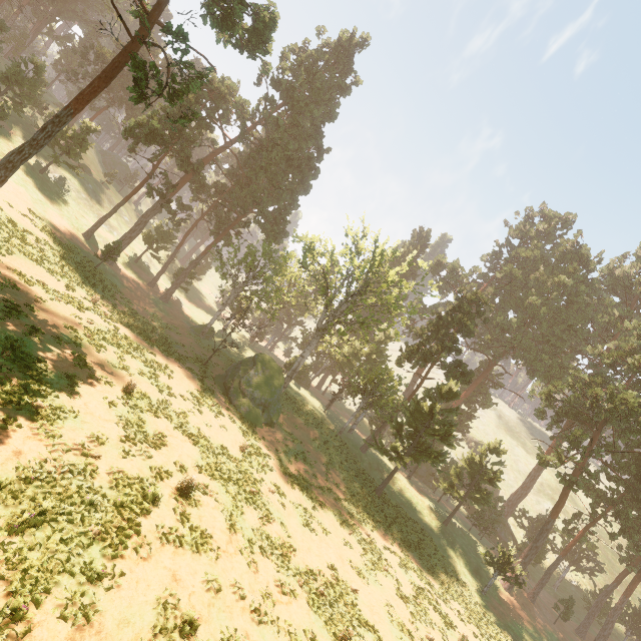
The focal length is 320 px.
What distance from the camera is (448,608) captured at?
23359mm

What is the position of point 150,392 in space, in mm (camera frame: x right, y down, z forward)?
(-9956, 4200, 18797)

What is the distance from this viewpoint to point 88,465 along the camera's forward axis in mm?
11094

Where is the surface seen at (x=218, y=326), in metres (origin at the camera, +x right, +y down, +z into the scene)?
(-16.45, 0.89, 51.88)

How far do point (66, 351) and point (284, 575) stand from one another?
14932mm

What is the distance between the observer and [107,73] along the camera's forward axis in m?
21.2

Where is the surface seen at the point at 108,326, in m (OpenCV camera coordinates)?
(-14.95, 0.39, 22.62)

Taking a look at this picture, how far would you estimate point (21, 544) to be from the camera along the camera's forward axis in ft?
25.2

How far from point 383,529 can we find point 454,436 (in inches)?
429

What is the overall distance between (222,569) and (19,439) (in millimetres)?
8088

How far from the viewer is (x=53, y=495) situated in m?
9.15

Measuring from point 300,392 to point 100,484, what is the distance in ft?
114

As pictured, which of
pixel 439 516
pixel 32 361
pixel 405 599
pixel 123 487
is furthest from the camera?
pixel 439 516

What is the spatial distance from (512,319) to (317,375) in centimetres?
3245

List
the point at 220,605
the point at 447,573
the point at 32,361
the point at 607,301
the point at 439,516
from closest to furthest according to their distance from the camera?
the point at 220,605, the point at 32,361, the point at 447,573, the point at 439,516, the point at 607,301

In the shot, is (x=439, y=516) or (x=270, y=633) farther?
(x=439, y=516)

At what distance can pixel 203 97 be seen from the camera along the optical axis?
3628 centimetres

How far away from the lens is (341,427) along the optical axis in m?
42.1

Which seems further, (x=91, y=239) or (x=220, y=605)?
(x=91, y=239)

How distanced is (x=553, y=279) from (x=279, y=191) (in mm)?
44006

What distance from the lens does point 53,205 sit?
35.4 meters

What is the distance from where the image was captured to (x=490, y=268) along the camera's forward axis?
214ft
